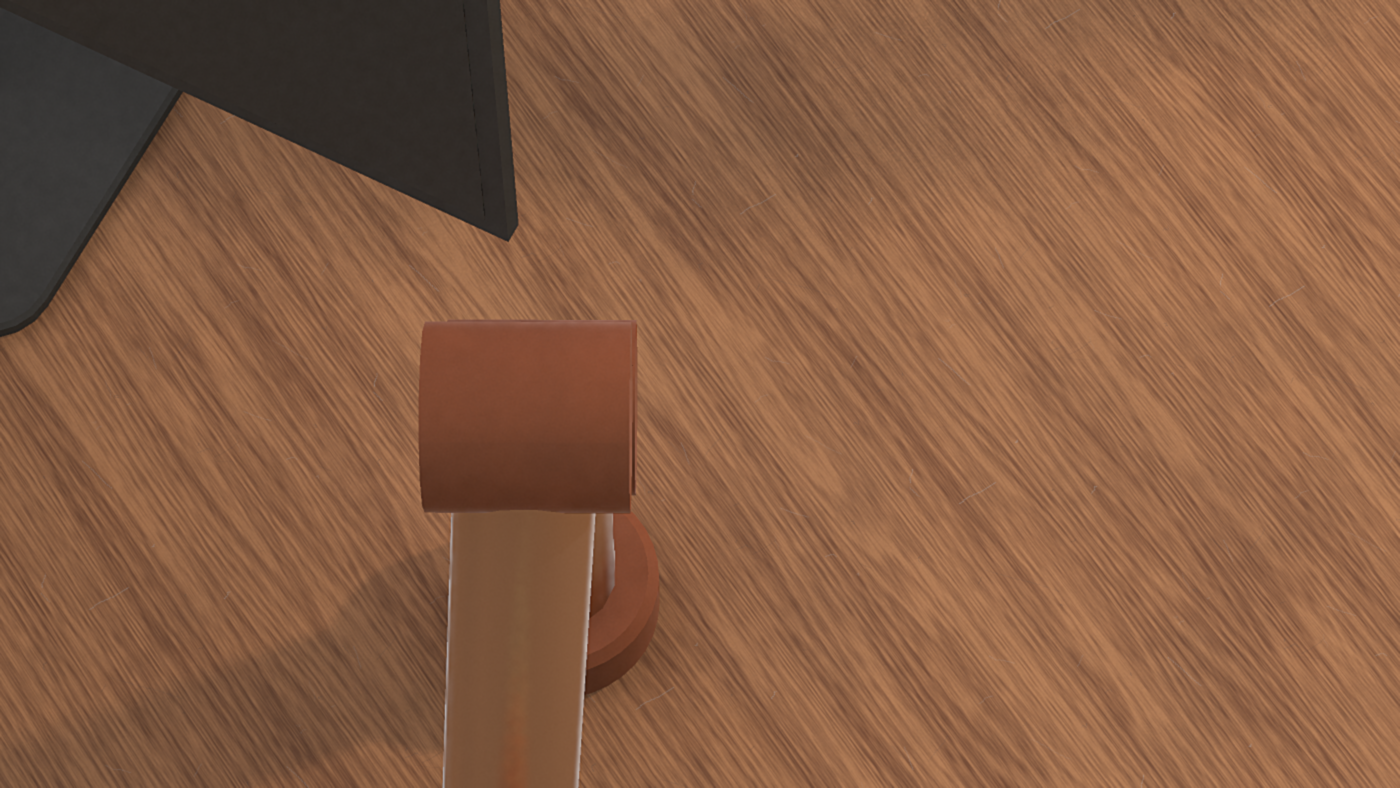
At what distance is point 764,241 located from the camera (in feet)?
5.43

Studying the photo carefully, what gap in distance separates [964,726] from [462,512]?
33.7 cm

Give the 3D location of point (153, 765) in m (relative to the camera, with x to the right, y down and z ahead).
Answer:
(-0.206, 0.140, 1.565)

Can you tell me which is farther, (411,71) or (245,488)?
(245,488)

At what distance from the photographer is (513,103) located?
5.507ft

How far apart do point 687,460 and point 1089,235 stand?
0.19 meters

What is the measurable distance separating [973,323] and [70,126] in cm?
36.9

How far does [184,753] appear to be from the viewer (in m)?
1.57

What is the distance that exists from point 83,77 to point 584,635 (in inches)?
17.09

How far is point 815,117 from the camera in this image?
167.6cm

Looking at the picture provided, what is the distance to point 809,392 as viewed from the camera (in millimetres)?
1628

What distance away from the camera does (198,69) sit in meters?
1.51

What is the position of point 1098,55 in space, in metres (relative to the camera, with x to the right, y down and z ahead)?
(0.162, -0.137, 1.688)

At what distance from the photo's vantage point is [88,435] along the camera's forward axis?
161.9 cm

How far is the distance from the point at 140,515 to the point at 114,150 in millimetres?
154

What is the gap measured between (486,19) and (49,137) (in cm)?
35.6

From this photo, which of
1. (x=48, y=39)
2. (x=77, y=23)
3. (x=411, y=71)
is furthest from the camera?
(x=48, y=39)

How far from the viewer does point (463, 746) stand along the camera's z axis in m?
1.37

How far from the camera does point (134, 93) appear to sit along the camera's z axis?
1669 mm

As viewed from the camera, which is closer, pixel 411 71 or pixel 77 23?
pixel 411 71

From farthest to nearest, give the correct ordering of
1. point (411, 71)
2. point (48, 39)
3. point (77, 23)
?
1. point (48, 39)
2. point (77, 23)
3. point (411, 71)

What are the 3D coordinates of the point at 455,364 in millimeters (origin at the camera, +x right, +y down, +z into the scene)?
(-75, -9, 1273)

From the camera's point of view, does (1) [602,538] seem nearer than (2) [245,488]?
Yes
